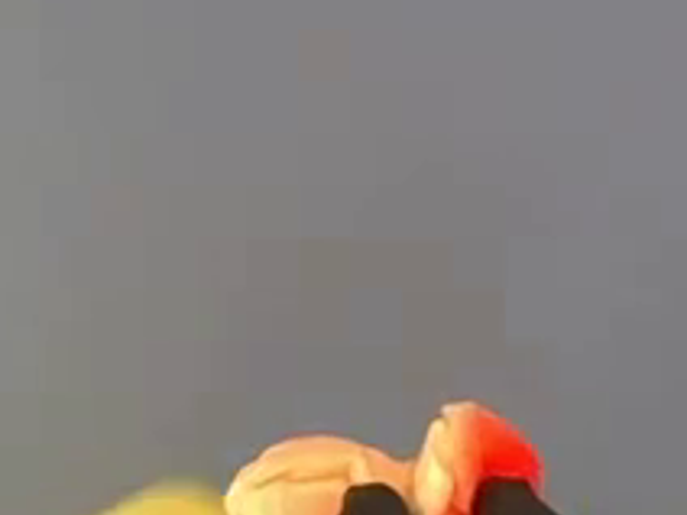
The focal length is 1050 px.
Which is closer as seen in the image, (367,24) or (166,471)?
(367,24)

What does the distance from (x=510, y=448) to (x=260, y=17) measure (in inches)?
4.80

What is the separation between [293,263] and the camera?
21.2 centimetres

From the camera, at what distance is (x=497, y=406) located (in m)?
0.208

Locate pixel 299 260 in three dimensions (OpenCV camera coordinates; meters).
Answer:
(-0.009, 0.001, 0.212)

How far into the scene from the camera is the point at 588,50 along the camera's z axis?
0.640 ft

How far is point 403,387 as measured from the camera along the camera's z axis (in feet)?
0.694

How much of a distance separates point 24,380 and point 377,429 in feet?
0.257

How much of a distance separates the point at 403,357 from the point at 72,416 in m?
0.074

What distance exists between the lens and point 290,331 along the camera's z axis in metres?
0.215

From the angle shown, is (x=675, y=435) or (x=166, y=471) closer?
(x=675, y=435)

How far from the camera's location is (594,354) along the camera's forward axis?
20.3 cm

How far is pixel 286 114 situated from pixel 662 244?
76 millimetres

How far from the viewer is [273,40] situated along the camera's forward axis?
20.6cm

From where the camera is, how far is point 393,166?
0.205m

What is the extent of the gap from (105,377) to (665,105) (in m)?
0.125

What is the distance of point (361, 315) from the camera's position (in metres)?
0.211

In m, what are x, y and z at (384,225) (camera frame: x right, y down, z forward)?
(0.008, -0.006, 0.207)

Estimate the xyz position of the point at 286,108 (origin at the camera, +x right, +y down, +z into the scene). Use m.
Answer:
(-0.011, -0.028, 0.208)

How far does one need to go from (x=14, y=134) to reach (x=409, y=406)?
0.098 m
